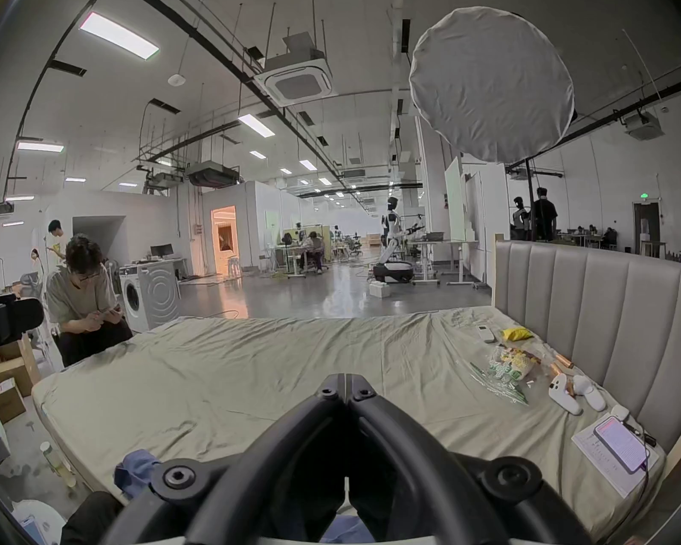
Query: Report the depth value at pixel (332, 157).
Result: 836 cm.
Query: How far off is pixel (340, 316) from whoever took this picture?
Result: 280 cm.
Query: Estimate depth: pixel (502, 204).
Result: 234 cm.
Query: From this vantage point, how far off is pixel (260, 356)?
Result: 85 cm.
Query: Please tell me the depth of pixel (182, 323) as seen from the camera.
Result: 127 cm.
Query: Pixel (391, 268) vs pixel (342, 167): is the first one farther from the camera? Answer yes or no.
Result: No.
